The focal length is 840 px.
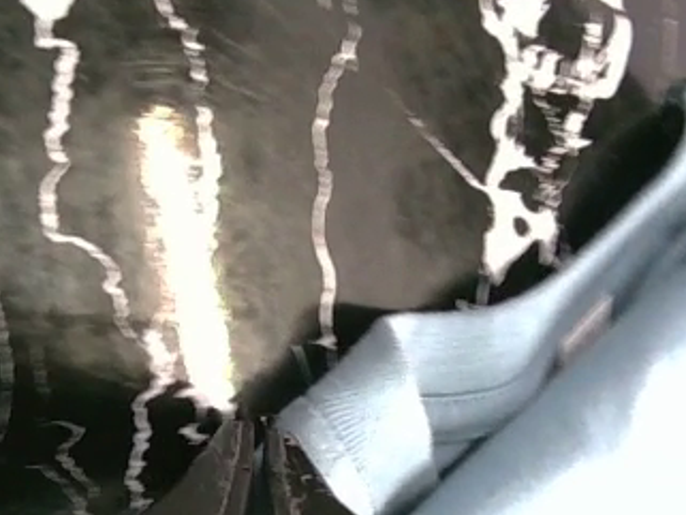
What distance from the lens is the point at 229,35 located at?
13.5cm

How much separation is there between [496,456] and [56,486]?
0.098m

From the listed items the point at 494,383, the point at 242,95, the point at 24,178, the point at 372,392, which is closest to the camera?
the point at 24,178

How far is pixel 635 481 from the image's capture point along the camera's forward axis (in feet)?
0.650

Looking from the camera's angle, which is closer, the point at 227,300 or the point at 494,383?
the point at 227,300

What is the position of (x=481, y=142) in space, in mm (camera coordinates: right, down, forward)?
(30, -25, 188)

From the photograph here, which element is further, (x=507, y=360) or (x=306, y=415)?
(x=507, y=360)

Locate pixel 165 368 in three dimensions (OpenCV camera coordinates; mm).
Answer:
(-30, 19, 138)

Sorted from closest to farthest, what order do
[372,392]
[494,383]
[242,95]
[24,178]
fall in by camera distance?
[24,178]
[242,95]
[372,392]
[494,383]

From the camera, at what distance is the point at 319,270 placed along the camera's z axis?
0.159 meters

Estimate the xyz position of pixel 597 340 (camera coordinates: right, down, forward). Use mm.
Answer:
(64, 21, 216)

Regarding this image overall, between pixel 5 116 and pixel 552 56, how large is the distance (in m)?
0.131

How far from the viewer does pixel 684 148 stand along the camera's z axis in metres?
0.243

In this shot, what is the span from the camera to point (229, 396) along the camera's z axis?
14.9cm

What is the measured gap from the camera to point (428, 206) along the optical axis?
179mm

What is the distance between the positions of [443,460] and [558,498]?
2.6cm

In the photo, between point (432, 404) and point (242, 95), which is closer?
point (242, 95)

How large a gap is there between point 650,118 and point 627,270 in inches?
1.66

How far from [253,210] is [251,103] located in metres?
0.018

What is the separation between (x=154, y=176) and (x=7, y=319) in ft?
0.104

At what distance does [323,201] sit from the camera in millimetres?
157

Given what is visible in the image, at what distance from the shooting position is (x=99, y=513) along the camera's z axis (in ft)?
0.436

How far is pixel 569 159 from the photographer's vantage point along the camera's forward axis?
8.41 inches
